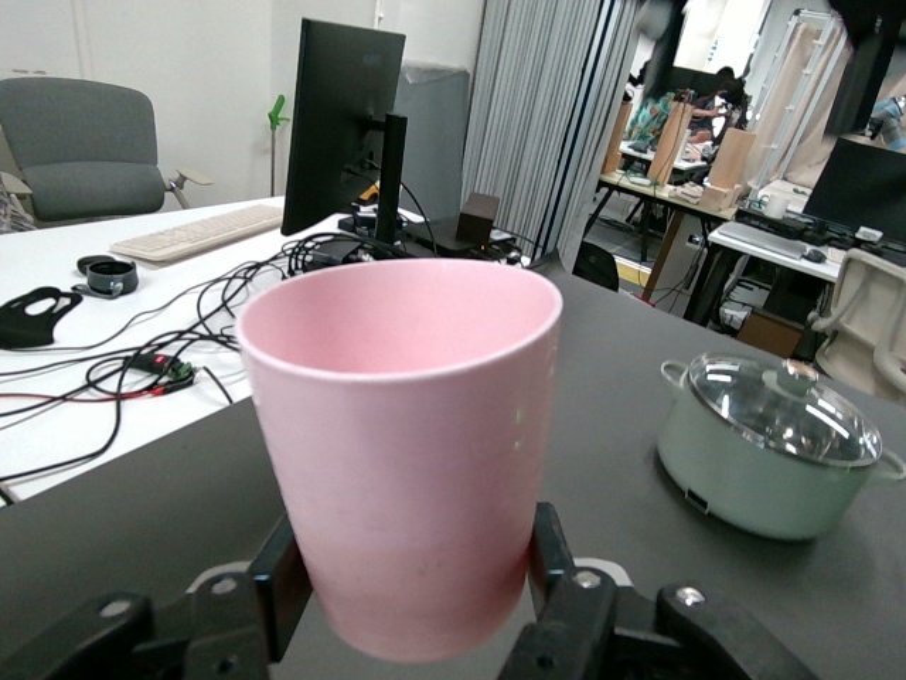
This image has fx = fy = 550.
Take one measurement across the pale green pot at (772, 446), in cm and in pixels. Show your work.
Physical size: about 23.5 cm
Opposite edges: (684, 493), (826, 387)
Size in pixels = sqrt((826 - 684)^2 + (493 - 387)^2) = 177 px
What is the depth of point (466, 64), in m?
2.489
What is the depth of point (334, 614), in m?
0.124
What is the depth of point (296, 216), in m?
0.883
